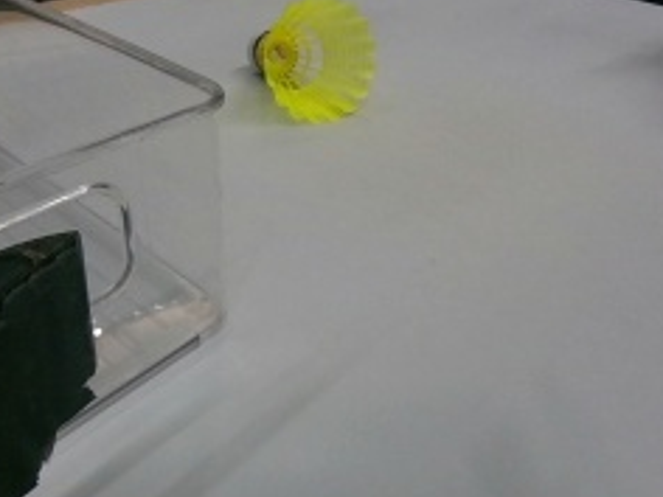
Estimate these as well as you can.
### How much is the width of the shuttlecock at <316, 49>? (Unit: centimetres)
6.3 centimetres

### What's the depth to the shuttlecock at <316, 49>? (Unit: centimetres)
32.4 centimetres

